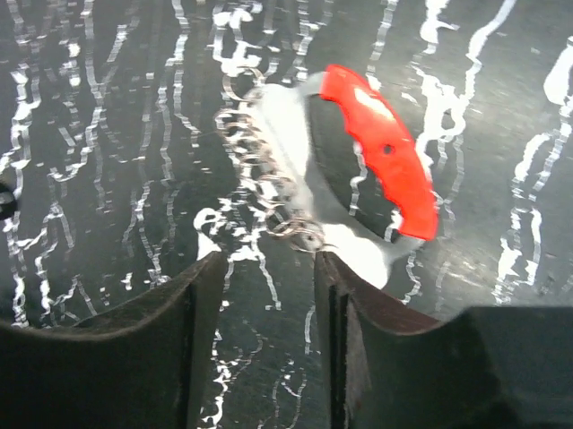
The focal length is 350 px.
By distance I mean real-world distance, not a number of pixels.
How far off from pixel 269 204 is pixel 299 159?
37mm

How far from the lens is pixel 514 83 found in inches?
7.23

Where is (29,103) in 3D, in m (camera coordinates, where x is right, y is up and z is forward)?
(-0.211, 0.091, 0.287)

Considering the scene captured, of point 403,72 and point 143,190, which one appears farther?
point 143,190

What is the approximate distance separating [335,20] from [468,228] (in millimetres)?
144

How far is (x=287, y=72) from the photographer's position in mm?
219

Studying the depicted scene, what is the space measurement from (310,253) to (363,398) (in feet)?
0.553

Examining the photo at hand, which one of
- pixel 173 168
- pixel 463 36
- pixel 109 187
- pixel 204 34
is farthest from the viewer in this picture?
pixel 109 187

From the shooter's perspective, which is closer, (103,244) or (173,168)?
(173,168)

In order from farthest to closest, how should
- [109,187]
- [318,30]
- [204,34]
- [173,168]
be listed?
1. [109,187]
2. [173,168]
3. [204,34]
4. [318,30]

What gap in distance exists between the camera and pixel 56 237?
1.017 ft

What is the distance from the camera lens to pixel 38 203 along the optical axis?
12.14 inches

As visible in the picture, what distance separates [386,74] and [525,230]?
118 mm

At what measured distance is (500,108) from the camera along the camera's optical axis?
18.8cm

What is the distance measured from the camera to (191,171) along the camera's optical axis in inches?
9.99

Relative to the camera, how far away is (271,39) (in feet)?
0.712

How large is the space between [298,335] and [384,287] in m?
0.073

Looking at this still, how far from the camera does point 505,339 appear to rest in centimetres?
3.3

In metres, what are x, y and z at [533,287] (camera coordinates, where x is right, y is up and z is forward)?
(0.142, -0.042, 0.201)

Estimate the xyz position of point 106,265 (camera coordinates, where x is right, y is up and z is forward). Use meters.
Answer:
(-0.153, -0.044, 0.298)

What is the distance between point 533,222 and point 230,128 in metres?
0.191

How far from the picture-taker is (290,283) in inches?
9.77

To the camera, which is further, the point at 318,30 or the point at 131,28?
the point at 131,28
